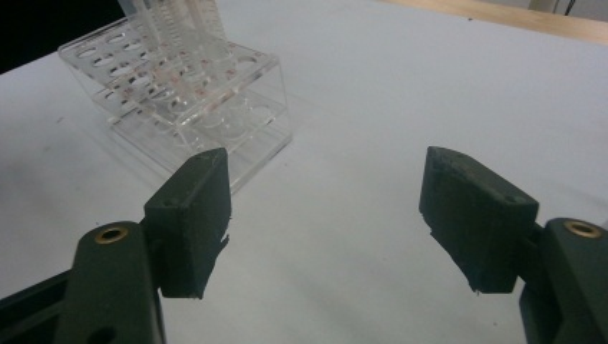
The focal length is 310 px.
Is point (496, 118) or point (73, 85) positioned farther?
point (73, 85)

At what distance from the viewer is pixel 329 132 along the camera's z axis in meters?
0.25

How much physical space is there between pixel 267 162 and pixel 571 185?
20.4cm

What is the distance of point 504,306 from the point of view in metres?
0.16

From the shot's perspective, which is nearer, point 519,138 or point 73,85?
point 519,138

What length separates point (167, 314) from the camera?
17.0 centimetres

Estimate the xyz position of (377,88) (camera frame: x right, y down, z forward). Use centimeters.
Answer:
(6.8, -7.6, 28.4)

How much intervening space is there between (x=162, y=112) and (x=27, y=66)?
0.34m

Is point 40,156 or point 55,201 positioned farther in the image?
point 40,156

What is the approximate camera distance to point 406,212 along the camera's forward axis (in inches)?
7.77

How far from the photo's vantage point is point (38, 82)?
348 mm

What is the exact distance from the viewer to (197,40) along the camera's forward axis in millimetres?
220

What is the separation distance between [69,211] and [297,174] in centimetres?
16.7

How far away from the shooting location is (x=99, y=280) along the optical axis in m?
0.06

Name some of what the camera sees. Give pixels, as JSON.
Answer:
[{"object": "clear rack", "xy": [215, 108]}]

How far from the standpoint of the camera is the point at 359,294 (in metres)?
0.17

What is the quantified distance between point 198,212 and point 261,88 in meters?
0.24

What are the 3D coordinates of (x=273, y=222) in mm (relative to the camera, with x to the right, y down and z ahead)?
(-20, 33, 202)
